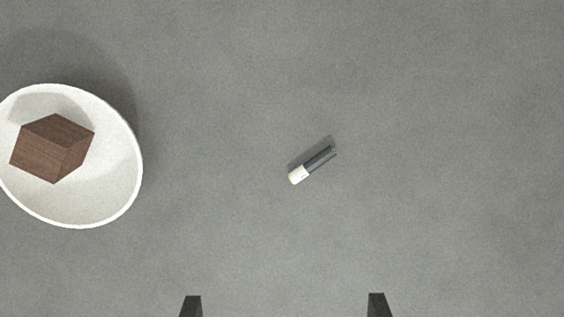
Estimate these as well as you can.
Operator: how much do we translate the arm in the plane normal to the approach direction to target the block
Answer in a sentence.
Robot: In its own frame, the gripper should go toward the block by 6.5 in left and 0.6 in up.
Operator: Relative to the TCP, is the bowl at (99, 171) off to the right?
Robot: nope
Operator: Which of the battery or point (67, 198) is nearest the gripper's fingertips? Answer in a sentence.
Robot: Comparing the battery with point (67, 198), the fingertips are nearer to the battery.
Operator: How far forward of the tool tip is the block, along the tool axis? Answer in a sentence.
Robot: The forward distance from the fingertips along the gripper's pointing direction to the block is 5.8 in.
